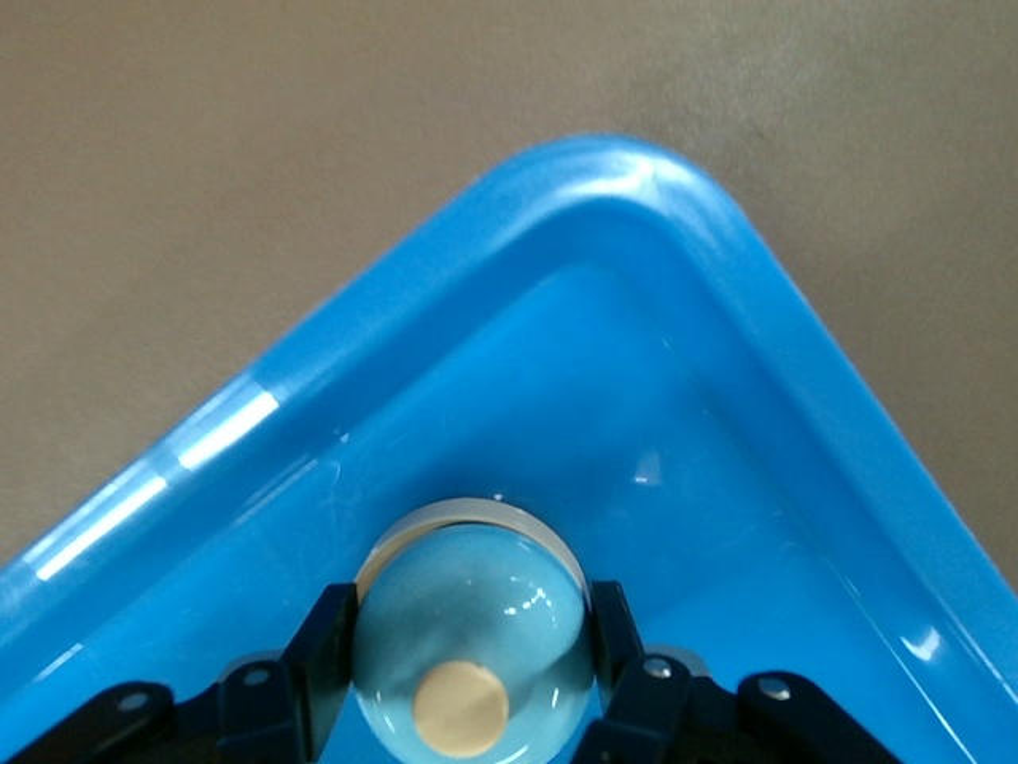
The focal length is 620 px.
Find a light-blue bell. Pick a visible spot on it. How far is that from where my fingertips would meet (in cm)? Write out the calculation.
Where the fingertips would meet: at (472, 608), depth ~ 16.4 cm
Light-blue bell: at (470, 624), depth ~ 12.8 cm
Ahead = object depth - fingertip depth = 12.8 - 16.4 = -3.6 cm
Right of the fingertips ~ 0.2 cm
Down from the fingertips ~ -1.0 cm
Total distance = sqrt(ahead**2 + right**2 + down**2) = sqrt((-3.6)**2 + 0.2**2 + (-1.0)**2) = 3.7 cm
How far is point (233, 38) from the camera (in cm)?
15.2
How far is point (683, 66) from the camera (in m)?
0.150
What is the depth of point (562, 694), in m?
0.131
